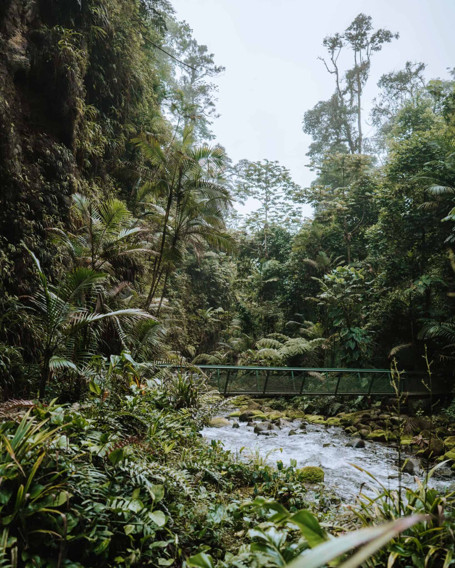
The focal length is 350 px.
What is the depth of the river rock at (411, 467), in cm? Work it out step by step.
Endpoints: (402, 467), (420, 467)
Actual size: about 25.1 cm
Size in the image = 420 - 402 = 18 px
Depth = focal length * actual size / size in the image = 350 * 25.1 / 18 = 488.1 cm
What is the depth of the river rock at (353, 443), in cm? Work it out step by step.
Endpoints: (345, 444), (365, 444)
Actual size: about 33.2 cm
Size in the image = 365 - 345 = 20 px
Depth = focal length * actual size / size in the image = 350 * 33.2 / 20 = 581.0 cm
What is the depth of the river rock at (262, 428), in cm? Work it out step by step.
Endpoints: (253, 428), (271, 428)
Actual size: about 31.8 cm
Size in the image = 271 - 253 = 18 px
Depth = focal length * actual size / size in the image = 350 * 31.8 / 18 = 618.3 cm
